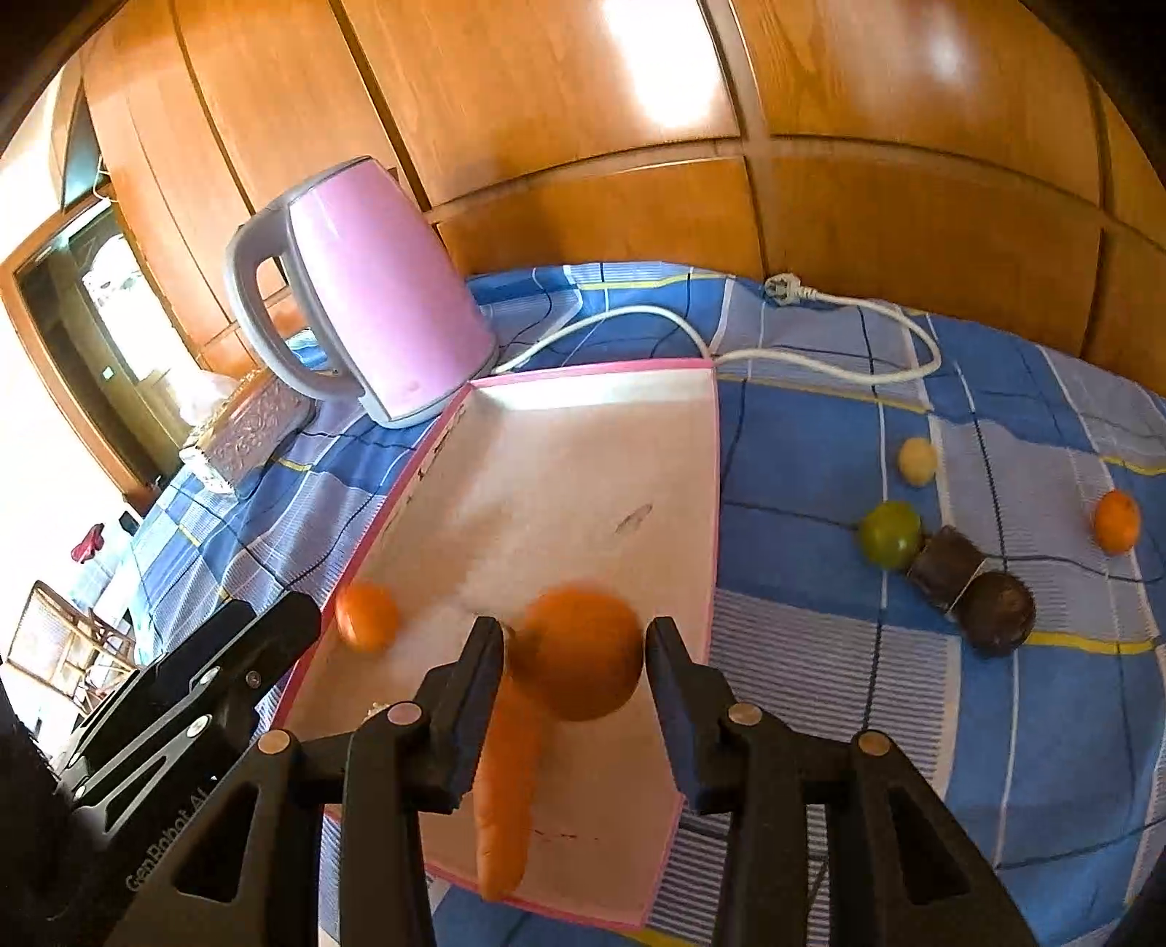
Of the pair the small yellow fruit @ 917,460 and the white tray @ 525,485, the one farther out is the white tray.
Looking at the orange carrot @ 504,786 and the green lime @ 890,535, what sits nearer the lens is the orange carrot.
